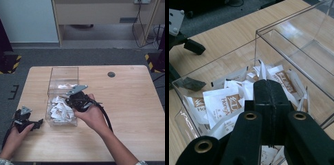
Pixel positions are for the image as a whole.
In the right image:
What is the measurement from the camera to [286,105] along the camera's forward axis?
0.267ft

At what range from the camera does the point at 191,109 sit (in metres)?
0.191

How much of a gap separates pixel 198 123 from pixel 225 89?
0.192 feet

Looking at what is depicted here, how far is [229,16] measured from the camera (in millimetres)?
1362

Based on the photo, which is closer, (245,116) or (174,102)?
(245,116)

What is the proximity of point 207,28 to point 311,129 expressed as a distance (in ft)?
4.455

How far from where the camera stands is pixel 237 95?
21.3 cm

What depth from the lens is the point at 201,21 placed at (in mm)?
1320

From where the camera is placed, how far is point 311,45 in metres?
0.361

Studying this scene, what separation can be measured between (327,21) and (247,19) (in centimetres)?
20.5

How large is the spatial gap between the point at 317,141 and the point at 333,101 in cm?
11.9

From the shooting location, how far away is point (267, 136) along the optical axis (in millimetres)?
83

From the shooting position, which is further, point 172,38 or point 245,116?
point 172,38

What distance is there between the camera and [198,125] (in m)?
0.181

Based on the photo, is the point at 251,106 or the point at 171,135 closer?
the point at 251,106

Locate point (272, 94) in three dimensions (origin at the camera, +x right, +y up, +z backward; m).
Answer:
(0.013, -0.007, -0.093)

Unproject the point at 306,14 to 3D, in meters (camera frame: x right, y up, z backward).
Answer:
(0.098, 0.122, -0.263)

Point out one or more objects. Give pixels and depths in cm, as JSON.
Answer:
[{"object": "sachets", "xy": [225, 103], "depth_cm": 20.3}, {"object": "box", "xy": [328, 58], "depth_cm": 33.9}]
